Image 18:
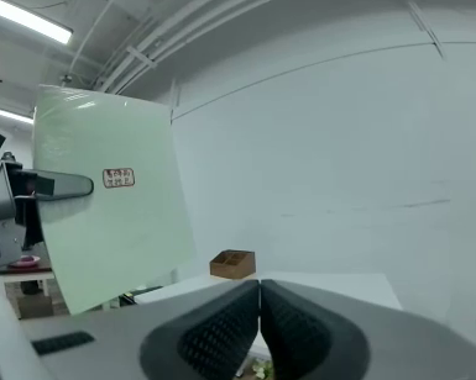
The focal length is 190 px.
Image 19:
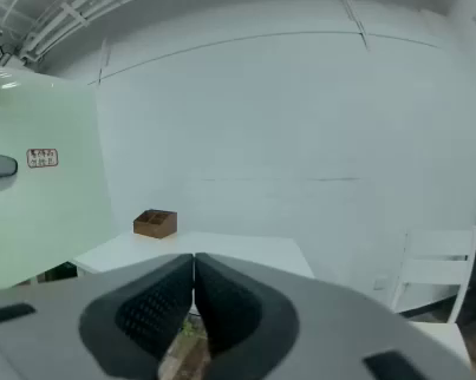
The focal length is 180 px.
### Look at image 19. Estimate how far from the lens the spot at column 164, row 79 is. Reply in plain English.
The depth is 120.9 cm.

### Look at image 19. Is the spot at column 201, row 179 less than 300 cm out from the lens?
yes

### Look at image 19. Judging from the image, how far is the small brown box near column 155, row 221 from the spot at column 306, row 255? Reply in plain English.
About 96.1 cm apart.

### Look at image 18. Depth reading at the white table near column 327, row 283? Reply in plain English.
Roughly 71.7 cm.

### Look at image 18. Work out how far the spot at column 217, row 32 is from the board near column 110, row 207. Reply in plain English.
That's roughly 244.8 cm.

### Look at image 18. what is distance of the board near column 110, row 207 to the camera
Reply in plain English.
I'd say 26.6 cm.

